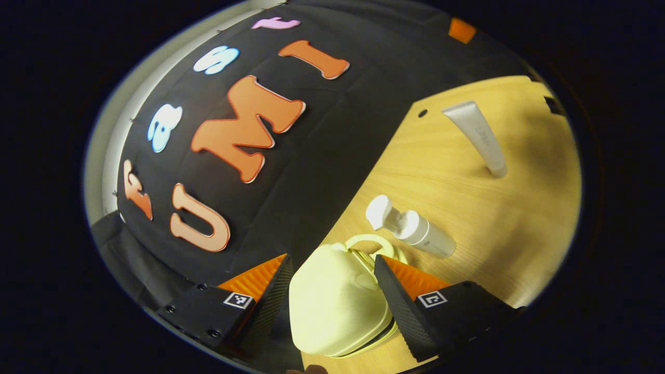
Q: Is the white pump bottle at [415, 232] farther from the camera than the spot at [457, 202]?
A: No
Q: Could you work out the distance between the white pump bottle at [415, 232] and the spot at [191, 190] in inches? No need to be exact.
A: 30 in
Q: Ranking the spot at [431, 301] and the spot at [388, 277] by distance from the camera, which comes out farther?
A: The spot at [388, 277]
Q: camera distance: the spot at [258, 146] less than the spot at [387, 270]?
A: No
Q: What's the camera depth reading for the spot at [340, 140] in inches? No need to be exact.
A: 24 in
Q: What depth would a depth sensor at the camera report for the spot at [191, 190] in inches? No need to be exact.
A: 20 in
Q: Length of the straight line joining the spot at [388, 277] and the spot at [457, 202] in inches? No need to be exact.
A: 13 in
